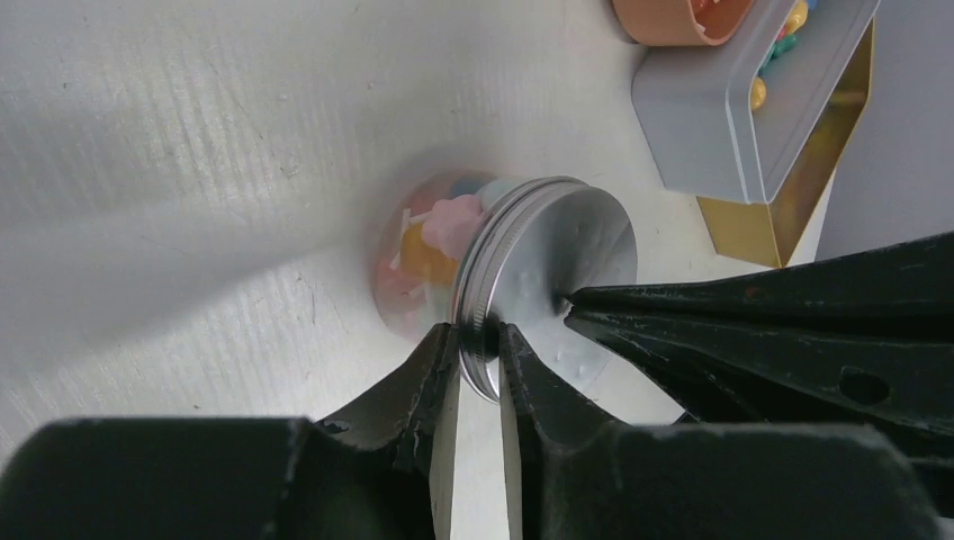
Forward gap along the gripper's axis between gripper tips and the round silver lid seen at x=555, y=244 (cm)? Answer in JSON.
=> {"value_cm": 2.6}
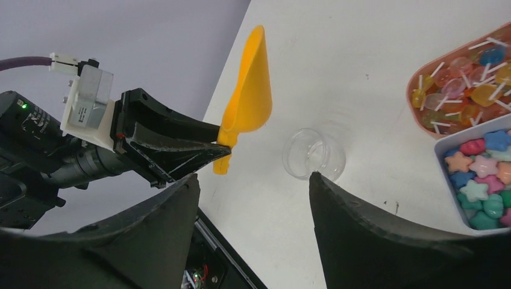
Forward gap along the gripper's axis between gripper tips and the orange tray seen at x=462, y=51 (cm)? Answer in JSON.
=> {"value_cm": 19.5}
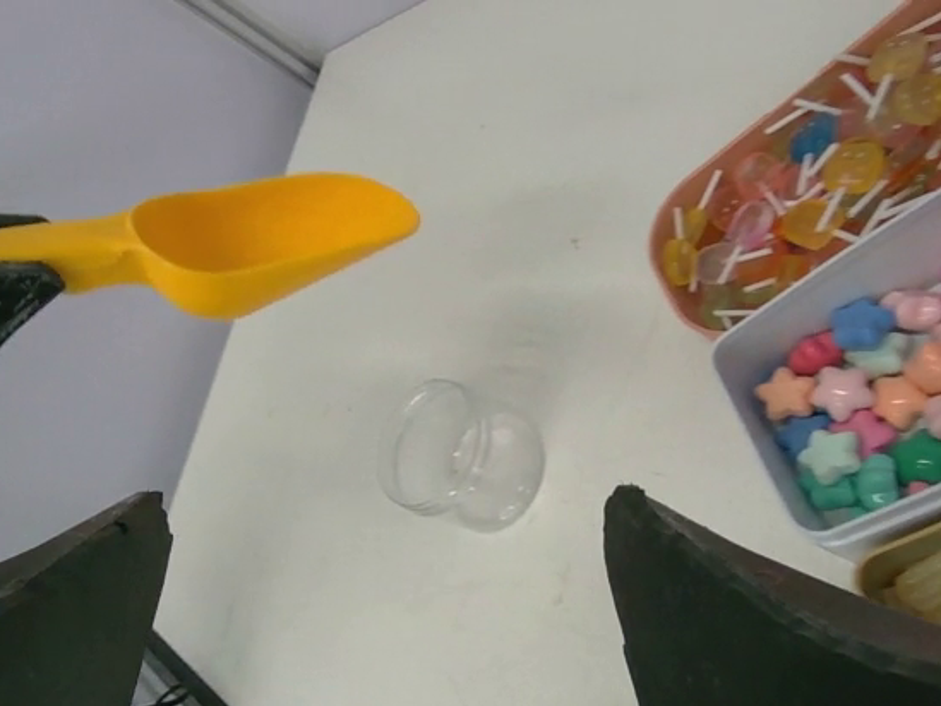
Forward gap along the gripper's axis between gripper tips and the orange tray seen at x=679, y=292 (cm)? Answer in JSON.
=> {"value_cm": 20.3}
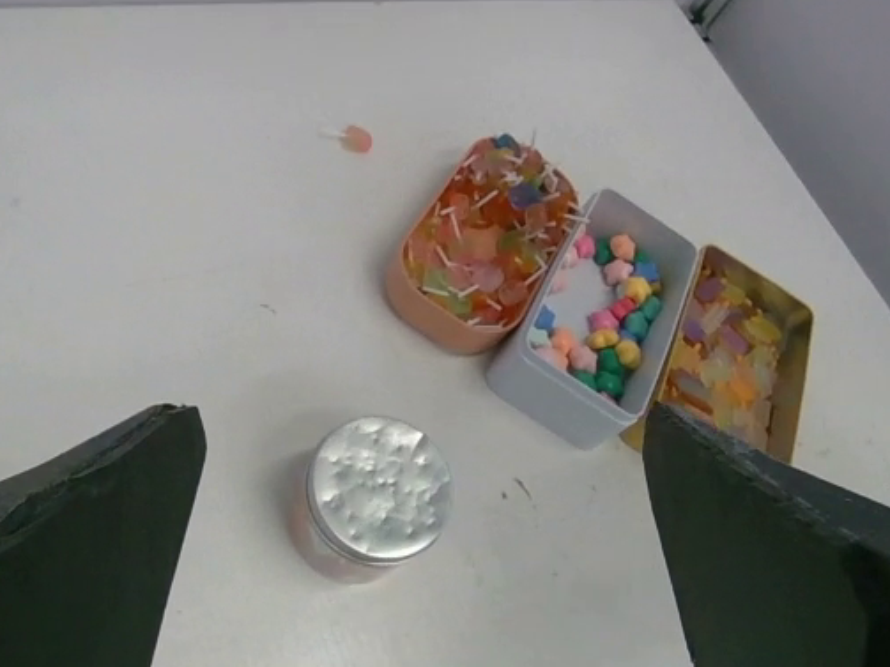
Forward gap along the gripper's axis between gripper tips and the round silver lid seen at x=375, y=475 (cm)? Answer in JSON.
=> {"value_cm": 12.9}
